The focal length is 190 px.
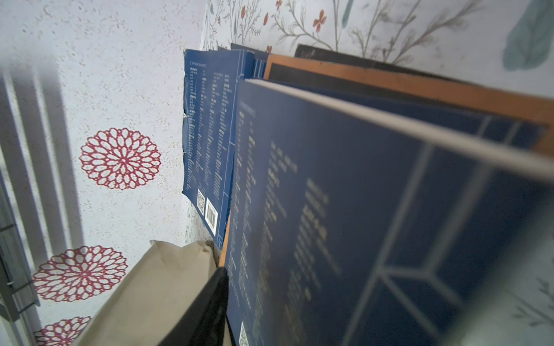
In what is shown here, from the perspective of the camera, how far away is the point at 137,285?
30.6 cm

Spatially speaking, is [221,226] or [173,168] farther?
[173,168]

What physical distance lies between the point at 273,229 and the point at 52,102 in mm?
586

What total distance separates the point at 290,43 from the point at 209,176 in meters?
0.156

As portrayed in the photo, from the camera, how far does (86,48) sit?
0.401 m

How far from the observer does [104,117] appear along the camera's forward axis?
1.520 ft

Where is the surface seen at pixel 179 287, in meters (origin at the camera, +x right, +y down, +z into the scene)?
(-0.156, 0.182, 0.318)

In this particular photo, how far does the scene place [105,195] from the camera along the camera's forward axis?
53.8cm

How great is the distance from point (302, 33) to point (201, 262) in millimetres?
367

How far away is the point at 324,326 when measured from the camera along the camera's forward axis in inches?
2.78

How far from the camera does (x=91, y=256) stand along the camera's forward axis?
58.7 cm

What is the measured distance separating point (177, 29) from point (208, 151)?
1.350ft

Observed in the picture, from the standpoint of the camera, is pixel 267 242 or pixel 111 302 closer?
pixel 267 242

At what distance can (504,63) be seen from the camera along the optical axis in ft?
0.262

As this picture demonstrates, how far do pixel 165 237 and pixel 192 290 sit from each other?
0.461 meters

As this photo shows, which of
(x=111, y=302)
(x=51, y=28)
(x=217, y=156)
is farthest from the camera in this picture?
(x=51, y=28)

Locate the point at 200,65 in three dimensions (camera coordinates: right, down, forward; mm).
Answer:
(-84, -111, 221)

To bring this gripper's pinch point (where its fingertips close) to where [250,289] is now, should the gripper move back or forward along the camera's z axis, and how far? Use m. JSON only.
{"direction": "forward", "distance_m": 0.027}

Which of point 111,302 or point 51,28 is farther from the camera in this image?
point 51,28

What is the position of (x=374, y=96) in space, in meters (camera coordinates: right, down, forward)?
(0.043, -0.029, 0.084)

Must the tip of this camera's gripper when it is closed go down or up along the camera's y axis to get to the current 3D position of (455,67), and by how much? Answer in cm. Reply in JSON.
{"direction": "up", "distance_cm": 9.6}

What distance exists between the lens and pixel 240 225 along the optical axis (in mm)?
132

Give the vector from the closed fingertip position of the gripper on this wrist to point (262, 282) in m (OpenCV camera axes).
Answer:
(-0.007, 0.008, 0.013)

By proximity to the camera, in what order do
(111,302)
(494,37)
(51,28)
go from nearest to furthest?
1. (494,37)
2. (111,302)
3. (51,28)

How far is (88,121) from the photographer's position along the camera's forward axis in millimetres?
452

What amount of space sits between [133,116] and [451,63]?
60.3 cm

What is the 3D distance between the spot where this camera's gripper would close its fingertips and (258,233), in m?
0.024
